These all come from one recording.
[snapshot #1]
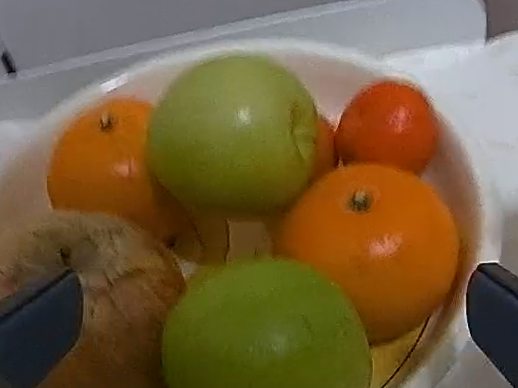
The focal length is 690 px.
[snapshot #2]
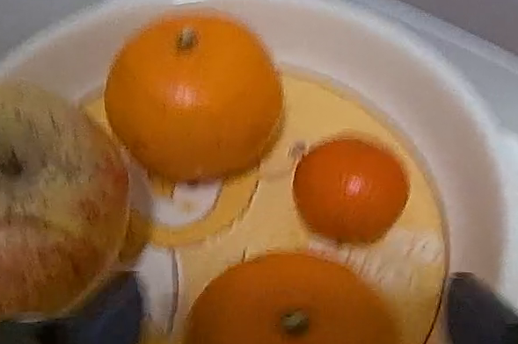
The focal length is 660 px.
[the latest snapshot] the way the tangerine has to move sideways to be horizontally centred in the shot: left.
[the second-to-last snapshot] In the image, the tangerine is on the right.
